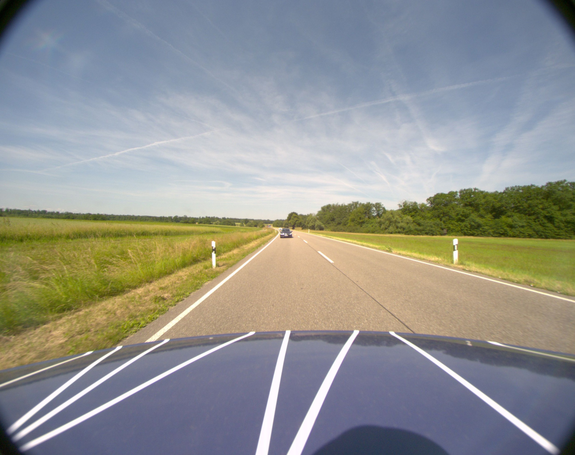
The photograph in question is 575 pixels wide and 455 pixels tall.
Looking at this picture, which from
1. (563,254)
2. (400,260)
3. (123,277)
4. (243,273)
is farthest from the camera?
(563,254)

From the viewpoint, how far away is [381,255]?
11452mm

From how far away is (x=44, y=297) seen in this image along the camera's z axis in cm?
401

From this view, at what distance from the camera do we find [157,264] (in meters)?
7.10

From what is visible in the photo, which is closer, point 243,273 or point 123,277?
point 123,277

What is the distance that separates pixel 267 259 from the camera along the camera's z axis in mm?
10786

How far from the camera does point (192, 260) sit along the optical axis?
9.25m

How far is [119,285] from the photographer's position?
17.8ft

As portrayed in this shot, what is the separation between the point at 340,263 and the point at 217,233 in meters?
29.7

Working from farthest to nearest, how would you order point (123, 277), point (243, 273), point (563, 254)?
point (563, 254), point (243, 273), point (123, 277)

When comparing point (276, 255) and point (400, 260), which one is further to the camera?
point (276, 255)

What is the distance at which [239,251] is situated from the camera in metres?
14.8

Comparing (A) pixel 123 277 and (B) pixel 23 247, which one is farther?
(B) pixel 23 247

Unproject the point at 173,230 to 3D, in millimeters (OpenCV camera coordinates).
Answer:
(-13286, 38, 23347)

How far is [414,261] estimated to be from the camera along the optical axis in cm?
963

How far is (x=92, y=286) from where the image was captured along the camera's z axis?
4.72 m

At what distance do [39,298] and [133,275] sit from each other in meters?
2.20

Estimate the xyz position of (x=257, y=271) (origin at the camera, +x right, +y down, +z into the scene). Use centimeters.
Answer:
(-122, 162, 785)

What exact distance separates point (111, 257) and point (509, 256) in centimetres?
3138

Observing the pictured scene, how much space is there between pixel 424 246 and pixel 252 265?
87.0ft

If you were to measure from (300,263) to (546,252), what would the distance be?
3768cm

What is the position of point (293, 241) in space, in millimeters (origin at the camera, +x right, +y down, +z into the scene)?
(525, 1337, 22736)

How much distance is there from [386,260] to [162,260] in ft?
32.3
